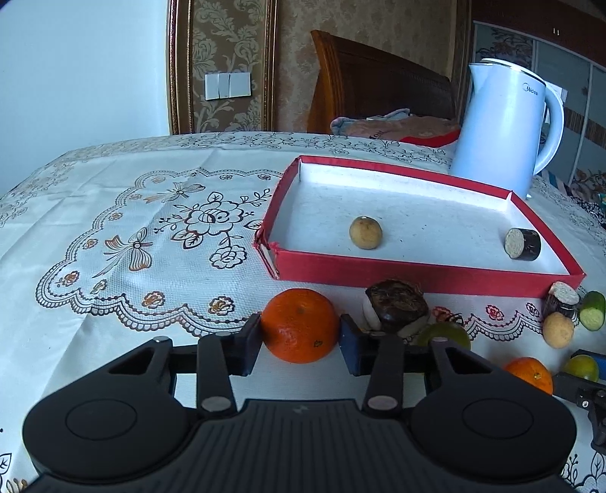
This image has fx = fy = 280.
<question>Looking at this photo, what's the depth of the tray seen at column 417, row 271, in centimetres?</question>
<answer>18.7</answer>
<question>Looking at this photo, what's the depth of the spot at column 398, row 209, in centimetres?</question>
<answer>31.2</answer>
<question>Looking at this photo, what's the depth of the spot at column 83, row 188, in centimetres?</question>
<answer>34.0</answer>
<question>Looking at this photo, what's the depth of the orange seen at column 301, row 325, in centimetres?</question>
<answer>13.4</answer>
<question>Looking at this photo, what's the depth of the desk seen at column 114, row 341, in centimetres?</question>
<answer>15.1</answer>
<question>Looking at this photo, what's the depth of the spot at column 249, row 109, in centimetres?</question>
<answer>93.5</answer>
